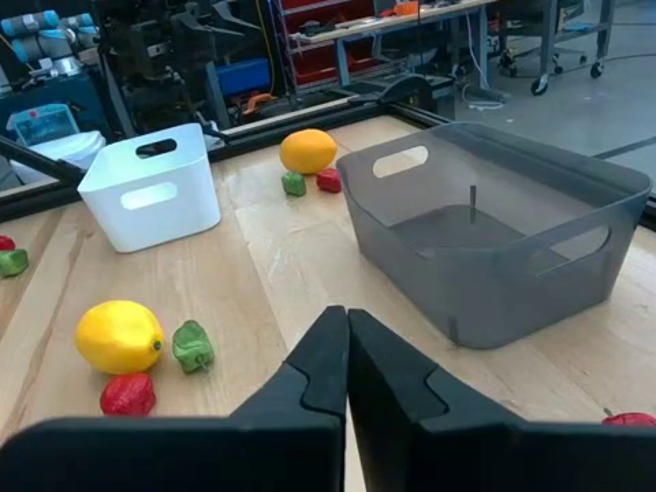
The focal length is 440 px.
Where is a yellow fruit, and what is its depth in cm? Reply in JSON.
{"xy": [119, 332], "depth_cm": 30.0}
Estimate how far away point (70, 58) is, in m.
2.543
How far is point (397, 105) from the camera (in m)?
0.746
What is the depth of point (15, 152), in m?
0.633
